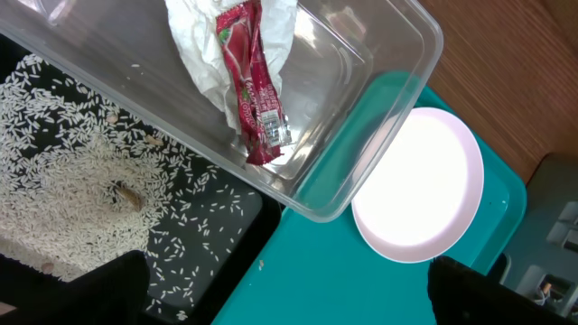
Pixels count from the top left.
As far as I can tell, the point at column 111, row 55 is 256mm from the camera.
As far as I can tell, the point at column 332, row 127 is 316mm from the camera.
The point at column 340, row 73 is at a depth of 316mm.
The direct distance between the point at column 355, row 140 and the point at column 156, row 42 works out to 211mm.
Going straight from the point at column 332, row 127 to the point at column 111, row 55 covers 220mm.
The Euclidean distance from the point at column 276, row 52 to the point at column 134, row 199 measures 193mm.
In this image, the depth of the point at column 355, row 140 is roughly 304mm.
